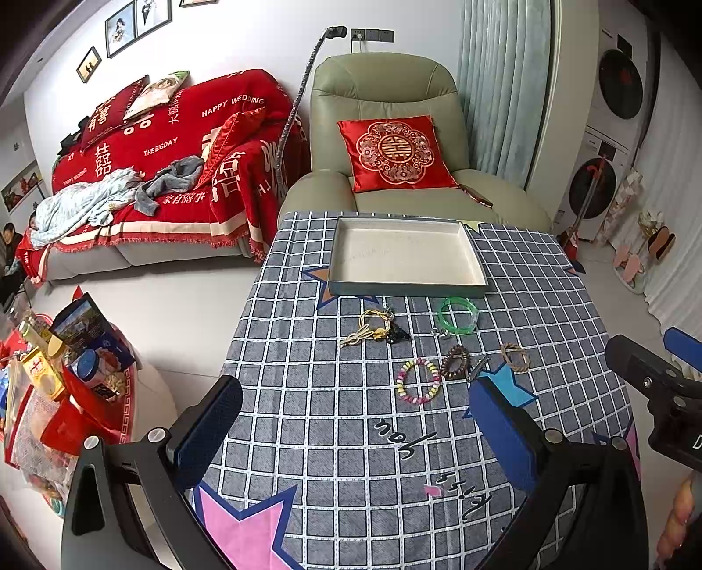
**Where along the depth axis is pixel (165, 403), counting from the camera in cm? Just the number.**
69.8

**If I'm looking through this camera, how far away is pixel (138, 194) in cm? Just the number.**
92.4

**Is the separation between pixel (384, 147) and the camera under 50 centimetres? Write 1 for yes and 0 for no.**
0

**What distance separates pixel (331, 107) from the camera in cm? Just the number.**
99.6

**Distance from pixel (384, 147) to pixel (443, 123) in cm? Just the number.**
39.8

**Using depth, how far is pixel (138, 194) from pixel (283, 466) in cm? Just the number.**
135.3

